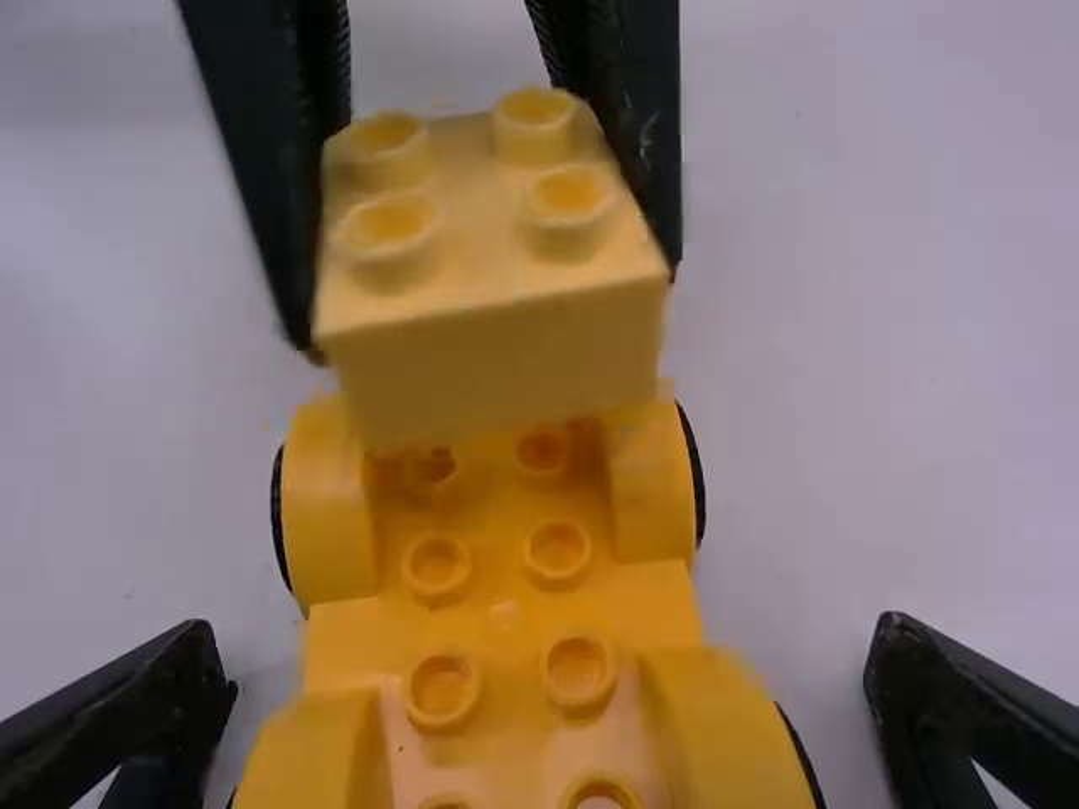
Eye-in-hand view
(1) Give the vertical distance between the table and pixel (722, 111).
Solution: Approximately 0.0 cm
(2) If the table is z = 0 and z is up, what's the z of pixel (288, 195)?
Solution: Approximately 6.7 cm
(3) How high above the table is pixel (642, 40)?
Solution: Approximately 7.5 cm
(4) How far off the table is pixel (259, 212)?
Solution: Approximately 6.6 cm
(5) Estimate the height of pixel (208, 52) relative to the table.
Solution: Approximately 7.8 cm
